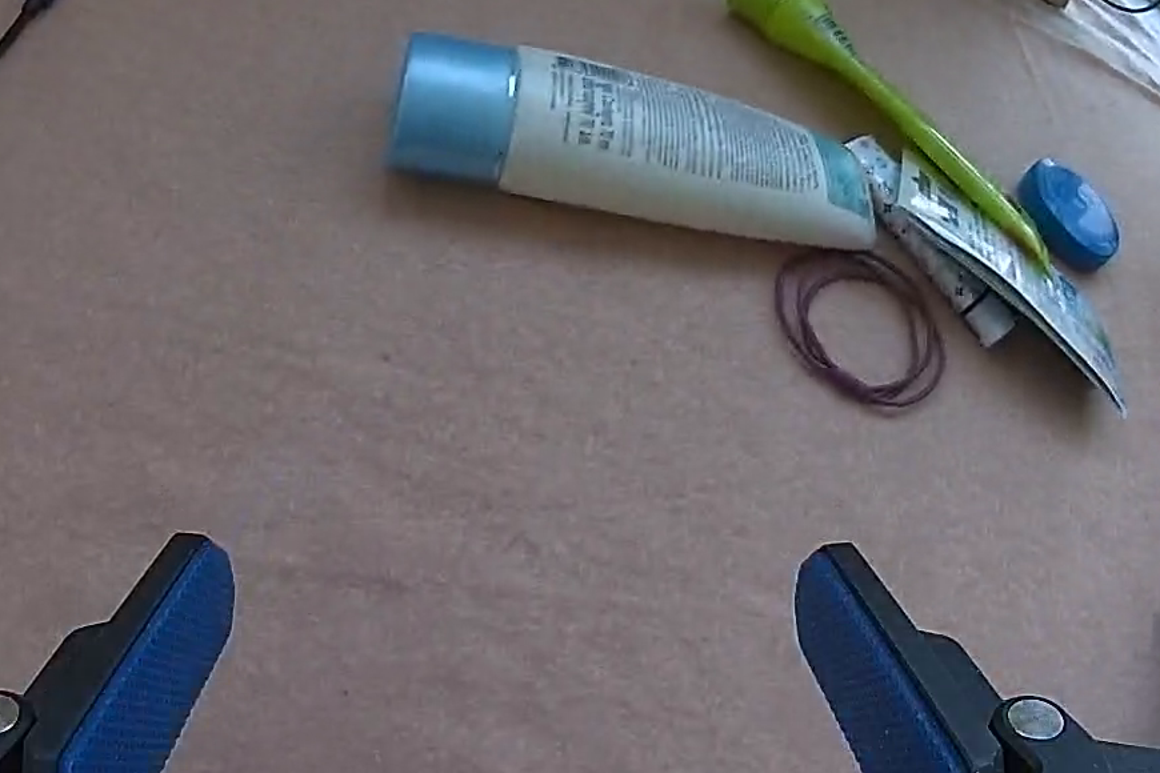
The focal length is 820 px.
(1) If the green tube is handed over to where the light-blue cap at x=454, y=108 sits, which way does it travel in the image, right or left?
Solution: left
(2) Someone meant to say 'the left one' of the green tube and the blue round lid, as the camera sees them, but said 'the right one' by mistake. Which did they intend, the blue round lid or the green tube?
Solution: the green tube
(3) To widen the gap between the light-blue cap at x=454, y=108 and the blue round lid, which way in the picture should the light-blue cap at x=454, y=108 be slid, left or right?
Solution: left
